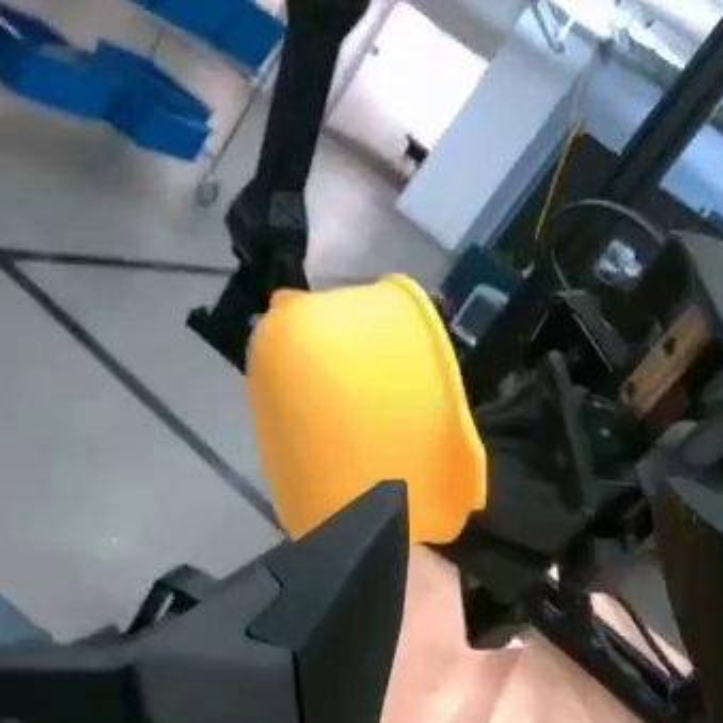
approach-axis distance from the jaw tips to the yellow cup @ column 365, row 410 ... 5.6 cm
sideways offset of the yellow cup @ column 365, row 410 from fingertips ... left 3.4 cm
